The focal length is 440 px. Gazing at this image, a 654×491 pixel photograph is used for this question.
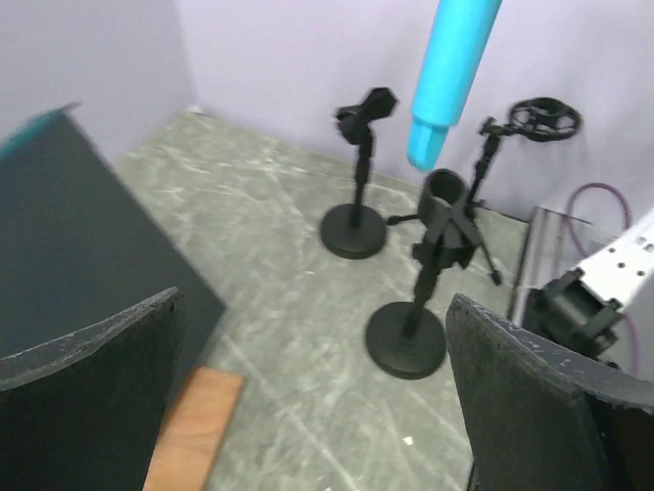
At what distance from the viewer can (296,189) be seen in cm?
77.0

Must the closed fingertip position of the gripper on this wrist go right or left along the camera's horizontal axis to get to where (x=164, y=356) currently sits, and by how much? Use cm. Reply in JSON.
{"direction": "left", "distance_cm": 4.4}

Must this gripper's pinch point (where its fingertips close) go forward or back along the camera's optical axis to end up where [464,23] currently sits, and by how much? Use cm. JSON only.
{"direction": "forward", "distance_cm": 8.8}

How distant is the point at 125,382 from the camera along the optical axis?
0.10m

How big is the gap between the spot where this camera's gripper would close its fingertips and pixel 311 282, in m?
0.49

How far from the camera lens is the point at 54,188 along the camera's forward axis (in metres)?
0.39

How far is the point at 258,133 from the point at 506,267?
52.4 centimetres

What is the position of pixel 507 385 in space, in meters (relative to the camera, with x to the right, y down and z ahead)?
(0.041, 0.032, 0.100)

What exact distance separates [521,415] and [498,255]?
2.105 feet

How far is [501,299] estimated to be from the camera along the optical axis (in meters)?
0.64

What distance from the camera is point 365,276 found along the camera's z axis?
2.140 feet

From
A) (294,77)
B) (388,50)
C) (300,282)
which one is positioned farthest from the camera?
(294,77)

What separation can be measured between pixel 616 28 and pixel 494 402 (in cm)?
62.0

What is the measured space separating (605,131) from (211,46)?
0.68 metres

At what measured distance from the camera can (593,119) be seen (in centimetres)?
62.4

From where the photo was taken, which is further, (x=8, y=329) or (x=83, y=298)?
(x=83, y=298)

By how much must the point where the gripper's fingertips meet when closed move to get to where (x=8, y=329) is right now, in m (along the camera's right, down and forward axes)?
(-0.250, 0.049, 0.202)

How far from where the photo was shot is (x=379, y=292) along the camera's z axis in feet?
2.08

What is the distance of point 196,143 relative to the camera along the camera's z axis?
841 millimetres

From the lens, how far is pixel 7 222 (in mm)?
355

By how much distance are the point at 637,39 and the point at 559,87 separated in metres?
0.10

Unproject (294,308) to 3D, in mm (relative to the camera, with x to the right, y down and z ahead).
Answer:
(-44, 86, 610)

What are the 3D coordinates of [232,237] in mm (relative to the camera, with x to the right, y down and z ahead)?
(-147, -12, 689)

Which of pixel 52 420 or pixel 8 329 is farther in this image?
pixel 8 329

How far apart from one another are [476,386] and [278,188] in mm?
674

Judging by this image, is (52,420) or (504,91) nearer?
(52,420)

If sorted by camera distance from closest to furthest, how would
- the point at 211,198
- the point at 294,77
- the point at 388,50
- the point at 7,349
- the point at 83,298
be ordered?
the point at 7,349 → the point at 83,298 → the point at 388,50 → the point at 211,198 → the point at 294,77
